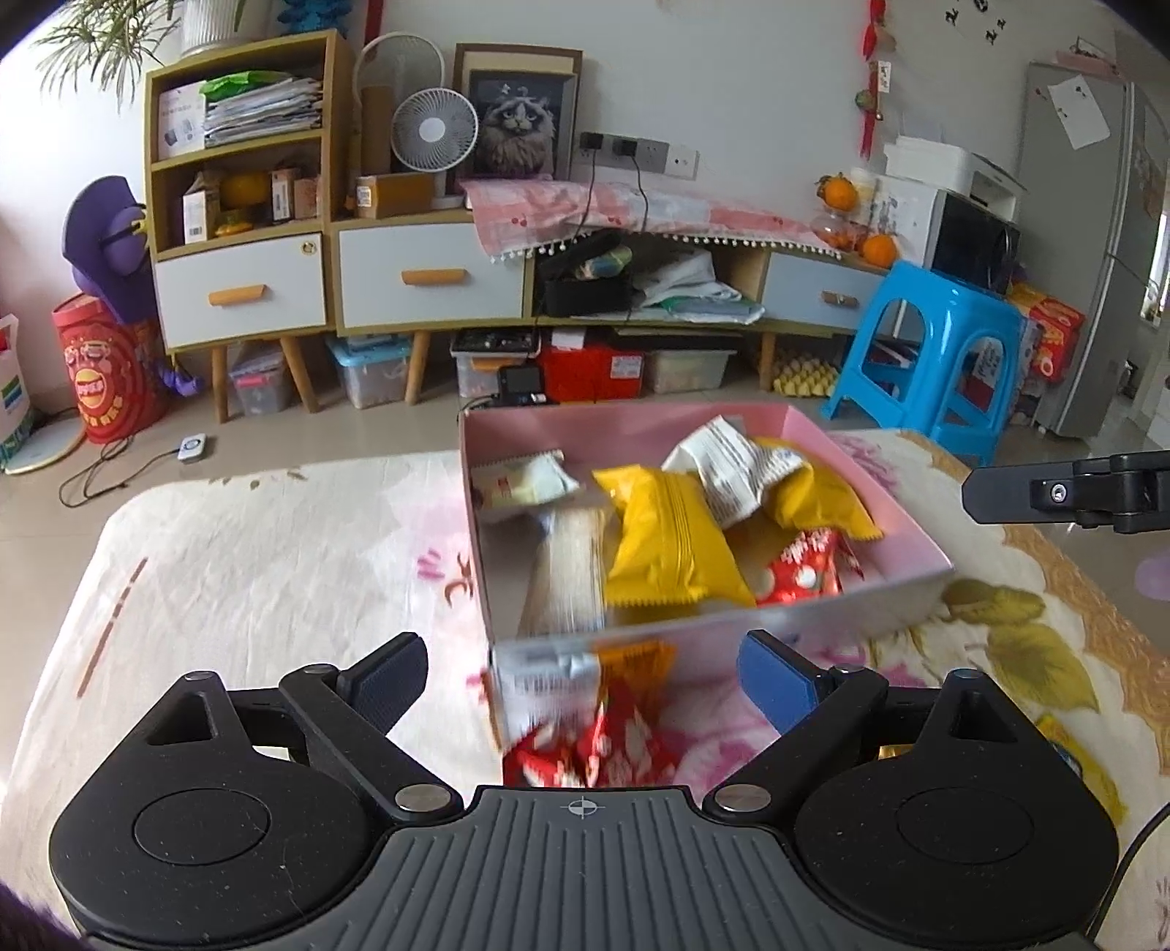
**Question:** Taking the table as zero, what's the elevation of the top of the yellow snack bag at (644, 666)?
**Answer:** 4.5 centimeters.

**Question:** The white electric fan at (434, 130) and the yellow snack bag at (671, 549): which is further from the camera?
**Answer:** The white electric fan.

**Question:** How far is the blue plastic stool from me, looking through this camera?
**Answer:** 97.3 centimeters.

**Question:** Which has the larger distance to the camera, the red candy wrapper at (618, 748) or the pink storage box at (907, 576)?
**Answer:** The pink storage box.

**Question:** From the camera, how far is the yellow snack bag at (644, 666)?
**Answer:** 20.4 centimeters.

